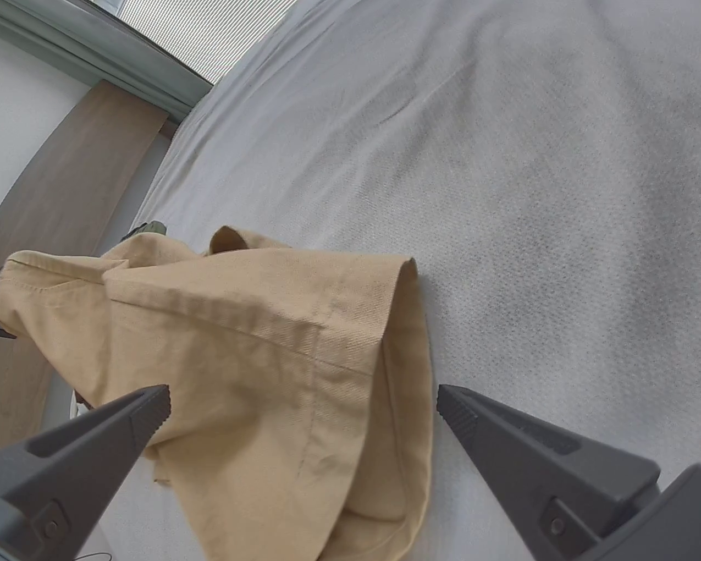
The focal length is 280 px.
**Question:** does the surface at (378, 119) exceed 10 cm in distance from the camera
Reply YES or NO.
**Answer:** YES.

**Question:** does the surface at (355, 111) exceed 40 cm in distance from the camera
Reply YES or NO.
**Answer:** NO.

**Question:** does the surface at (330, 172) exceed 8.7 cm in distance from the camera
Reply YES or NO.
**Answer:** YES.

**Question:** does the surface at (358, 118) exceed 10 cm in distance from the camera
Reply YES or NO.
**Answer:** YES.

**Question:** does the surface at (467, 199) exceed 30 cm in distance from the camera
Reply YES or NO.
**Answer:** NO.

